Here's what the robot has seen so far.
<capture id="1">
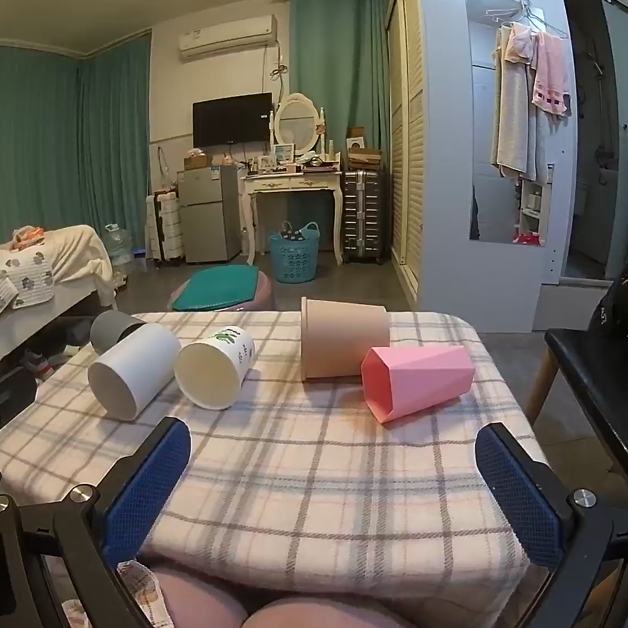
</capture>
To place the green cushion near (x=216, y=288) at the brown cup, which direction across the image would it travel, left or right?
right
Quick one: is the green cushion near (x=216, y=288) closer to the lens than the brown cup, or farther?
farther
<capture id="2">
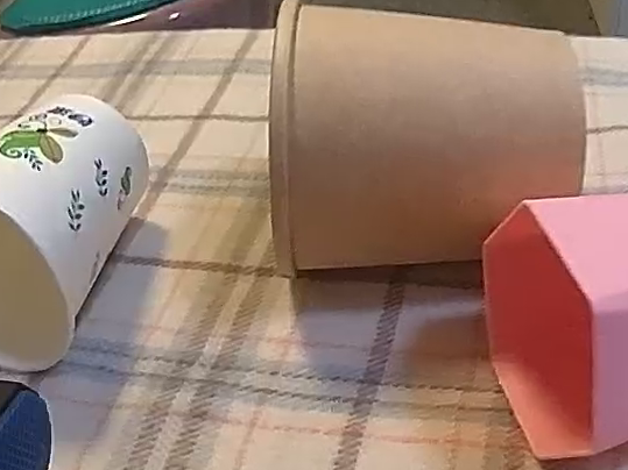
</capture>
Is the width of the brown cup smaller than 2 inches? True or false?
false
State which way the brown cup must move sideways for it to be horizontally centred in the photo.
left
